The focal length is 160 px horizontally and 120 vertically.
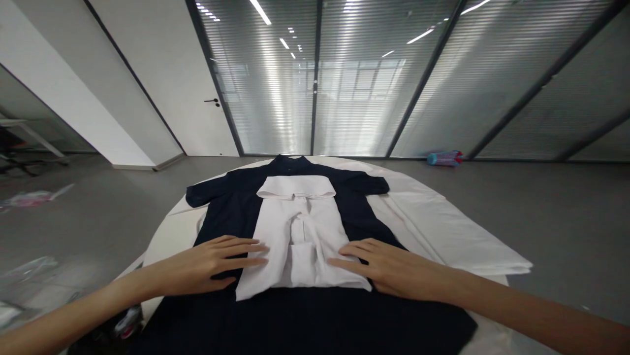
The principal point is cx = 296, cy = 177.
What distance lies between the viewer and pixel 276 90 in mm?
3479

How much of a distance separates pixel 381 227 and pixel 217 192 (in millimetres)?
485

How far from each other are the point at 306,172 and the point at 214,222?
1.203ft

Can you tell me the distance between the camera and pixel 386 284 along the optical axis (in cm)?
22.3

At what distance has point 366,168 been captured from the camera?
2.015 feet

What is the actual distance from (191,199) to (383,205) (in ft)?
1.877

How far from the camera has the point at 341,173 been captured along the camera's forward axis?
23.17 inches

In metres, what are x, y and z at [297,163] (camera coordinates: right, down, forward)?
(0.004, -0.077, 0.655)

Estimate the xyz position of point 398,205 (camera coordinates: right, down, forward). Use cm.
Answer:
(26.3, 9.5, 40.1)

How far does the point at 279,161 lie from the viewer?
2.213 ft

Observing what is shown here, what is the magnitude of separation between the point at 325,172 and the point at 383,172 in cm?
22.4

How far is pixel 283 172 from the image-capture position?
1.995 ft

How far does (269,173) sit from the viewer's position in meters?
0.604

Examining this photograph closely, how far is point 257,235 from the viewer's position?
35.2 cm

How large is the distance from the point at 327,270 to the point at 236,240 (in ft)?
0.569

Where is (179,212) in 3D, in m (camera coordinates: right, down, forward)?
(-0.339, 0.132, 0.451)

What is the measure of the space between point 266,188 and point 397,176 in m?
0.477

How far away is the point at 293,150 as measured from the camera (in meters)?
5.715
